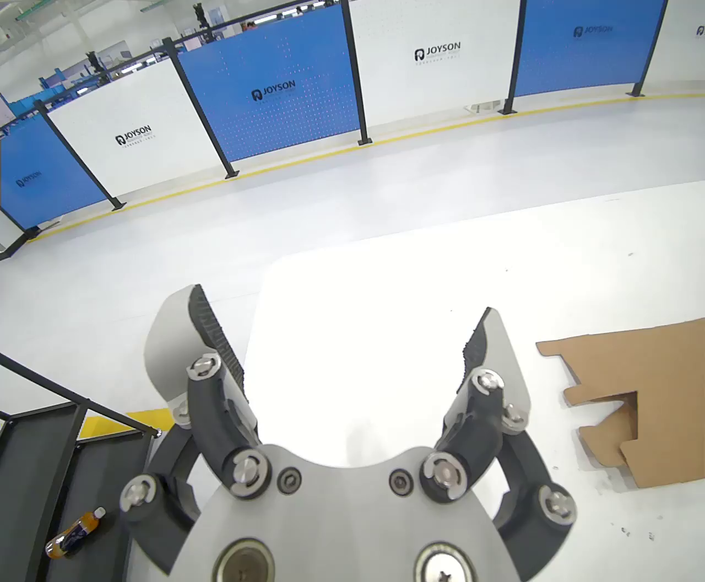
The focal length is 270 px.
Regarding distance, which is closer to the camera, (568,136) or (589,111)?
(568,136)

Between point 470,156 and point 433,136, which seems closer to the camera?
point 470,156

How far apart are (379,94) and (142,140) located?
2.173 metres

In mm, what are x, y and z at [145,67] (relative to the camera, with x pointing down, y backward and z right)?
(-1841, -1922, -1582)

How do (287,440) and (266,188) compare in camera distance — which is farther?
(266,188)

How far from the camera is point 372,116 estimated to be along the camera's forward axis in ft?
7.771

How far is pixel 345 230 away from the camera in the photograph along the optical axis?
172.7 cm

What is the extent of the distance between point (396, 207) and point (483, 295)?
1.574 meters

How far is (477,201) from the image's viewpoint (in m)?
1.659

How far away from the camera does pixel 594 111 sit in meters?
2.202

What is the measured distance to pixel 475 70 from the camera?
220.1cm

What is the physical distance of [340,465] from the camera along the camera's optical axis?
0.248m

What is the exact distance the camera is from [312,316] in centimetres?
37.5

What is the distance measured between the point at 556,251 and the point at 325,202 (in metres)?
1.812

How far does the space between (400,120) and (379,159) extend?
56.5 cm

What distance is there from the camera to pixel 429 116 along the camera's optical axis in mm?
2504

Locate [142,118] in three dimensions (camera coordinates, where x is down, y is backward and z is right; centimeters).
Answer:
(-157.3, -216.3, -175.1)
